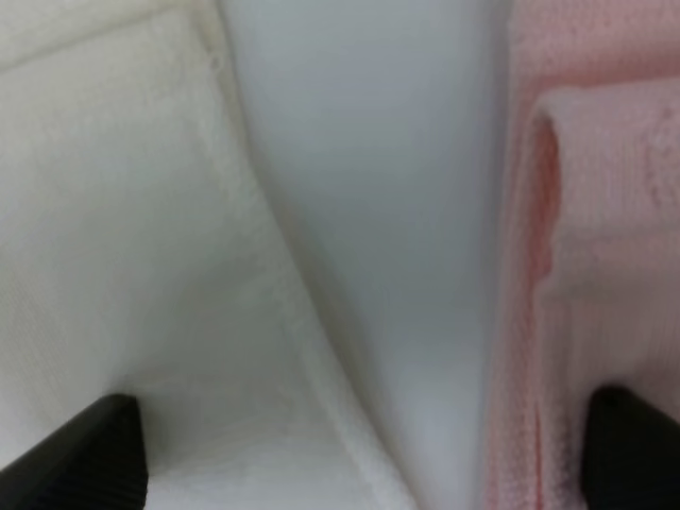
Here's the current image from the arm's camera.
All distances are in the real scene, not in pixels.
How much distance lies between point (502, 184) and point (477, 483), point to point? about 6.0 centimetres
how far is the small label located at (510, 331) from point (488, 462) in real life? no small label in this image
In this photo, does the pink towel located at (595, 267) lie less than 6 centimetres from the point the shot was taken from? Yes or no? no
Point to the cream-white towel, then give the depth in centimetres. (129, 244), 11.4 centimetres
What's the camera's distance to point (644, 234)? about 10.1 centimetres
